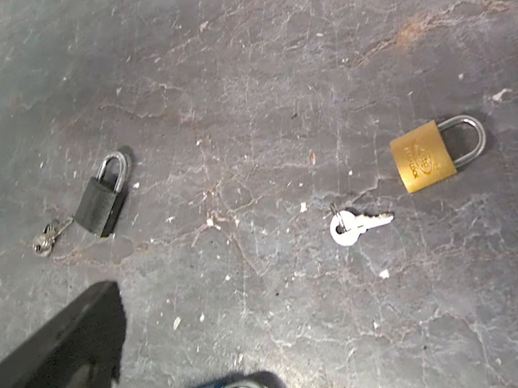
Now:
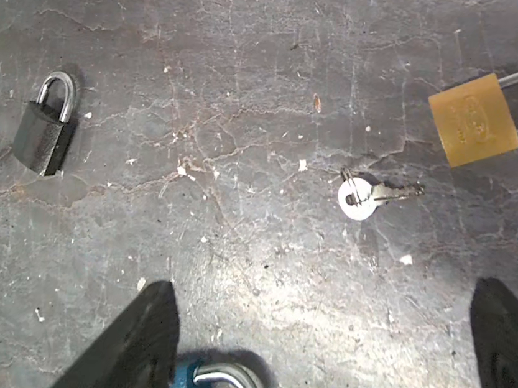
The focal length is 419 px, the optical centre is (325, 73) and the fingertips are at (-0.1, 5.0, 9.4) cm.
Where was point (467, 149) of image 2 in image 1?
[420, 179]
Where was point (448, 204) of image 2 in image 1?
[412, 225]
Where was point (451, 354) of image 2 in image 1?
[422, 349]
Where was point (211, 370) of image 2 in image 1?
[233, 387]
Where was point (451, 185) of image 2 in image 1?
[413, 210]
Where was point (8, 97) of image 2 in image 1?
[72, 177]
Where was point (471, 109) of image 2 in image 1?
[419, 148]
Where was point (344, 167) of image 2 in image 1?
[334, 204]
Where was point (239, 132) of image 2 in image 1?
[254, 186]
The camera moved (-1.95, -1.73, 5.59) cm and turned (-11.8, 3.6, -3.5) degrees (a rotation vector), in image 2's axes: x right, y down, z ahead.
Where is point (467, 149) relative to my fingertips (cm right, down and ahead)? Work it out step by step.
Match in image 1: (420, 179)
Lens distortion: small
Without the rotation = (420, 179) rotated by (11.8, -3.6, 3.5) degrees = (386, 94)
Disparity in x = 386 - 467 = -81 px
Pixels from centre = 386 - 325 = 61 px
Depth = (focal length * move right - pixels from centre * move ahead) / disparity = (419 * (-1.95) - 61 * 5.59) / (-81) = (-817.05 - 340.99) / (-81) = -1158.04 / (-81) = 14.3 cm
Right of the camera: about 4.9 cm
Down from the camera: about 2.4 cm
Offset = (right, down, depth) - fingertips = (4.9, 2.4, 14.3) - (-0.1, 5.0, 9.4) = (5.0, -2.6, 4.9) cm
Between the fingers? no
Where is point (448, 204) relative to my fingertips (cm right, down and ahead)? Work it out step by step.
Match in image 1: (412, 225)
Lens distortion: small
Without the rotation = (412, 225) rotated by (11.8, -3.6, 3.5) degrees = (375, 136)
Disparity in x = 375 - 448 = -73 px
Pixels from centre = 375 - 325 = 50 px
Depth = (focal length * move right - pixels from centre * move ahead) / disparity = (419 * (-1.95) - 50 * 5.59) / (-73) = (-817.05 - 279.5) / (-73) = -1096.55 / (-73) = 15.0 cm
Right of the camera: about 4.4 cm
Down from the camera: about 4.4 cm
Offset = (right, down, depth) - fingertips = (4.4, 4.4, 15.0) - (-0.1, 5.0, 9.4) = (4.5, -0.6, 5.6) cm
Between the fingers? no
